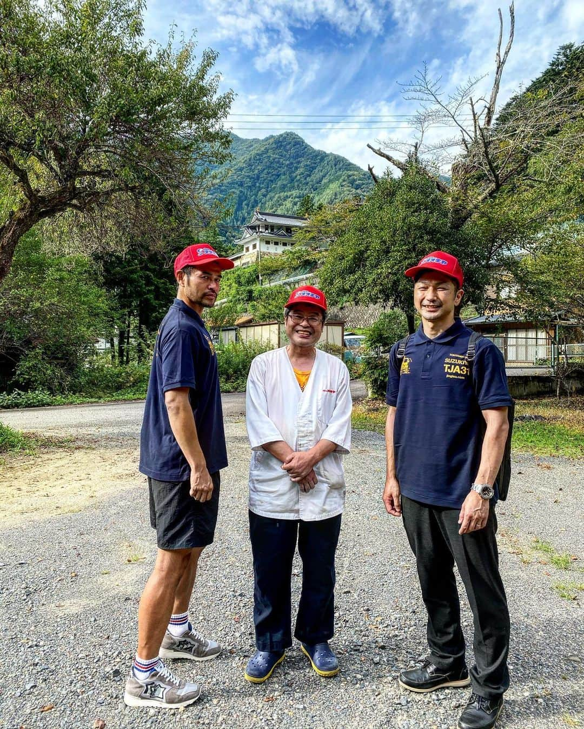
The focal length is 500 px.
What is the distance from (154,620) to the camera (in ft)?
6.98

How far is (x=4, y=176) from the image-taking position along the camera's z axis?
7.48 meters

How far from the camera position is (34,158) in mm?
7387

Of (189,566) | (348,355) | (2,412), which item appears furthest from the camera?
(348,355)

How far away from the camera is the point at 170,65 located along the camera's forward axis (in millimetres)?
7336

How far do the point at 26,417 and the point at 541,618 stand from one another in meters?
11.2

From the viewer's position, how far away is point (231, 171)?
30.1 ft

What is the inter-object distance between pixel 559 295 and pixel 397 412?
1079 centimetres

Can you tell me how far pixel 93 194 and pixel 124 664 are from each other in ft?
23.3

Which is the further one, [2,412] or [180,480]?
[2,412]

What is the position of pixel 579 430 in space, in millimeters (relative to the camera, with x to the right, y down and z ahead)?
(5314, 1230, 9156)

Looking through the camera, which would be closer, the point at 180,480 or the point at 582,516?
the point at 180,480

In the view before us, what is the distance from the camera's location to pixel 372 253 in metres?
9.96

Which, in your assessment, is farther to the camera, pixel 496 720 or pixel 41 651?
pixel 41 651

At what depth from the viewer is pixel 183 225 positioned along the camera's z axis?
8.69 meters

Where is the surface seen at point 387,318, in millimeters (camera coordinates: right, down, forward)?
(2464, -1180, 12711)

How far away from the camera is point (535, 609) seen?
9.79 ft

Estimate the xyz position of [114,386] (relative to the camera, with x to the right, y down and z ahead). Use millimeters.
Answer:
(-5902, 737, 16453)

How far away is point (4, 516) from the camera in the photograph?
15.4 feet

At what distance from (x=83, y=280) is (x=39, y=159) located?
10308mm

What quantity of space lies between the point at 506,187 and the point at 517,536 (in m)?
10.5

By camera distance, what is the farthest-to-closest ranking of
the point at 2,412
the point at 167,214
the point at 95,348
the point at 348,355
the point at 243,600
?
the point at 348,355 > the point at 95,348 > the point at 2,412 > the point at 167,214 > the point at 243,600

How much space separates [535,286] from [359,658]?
10.5 m
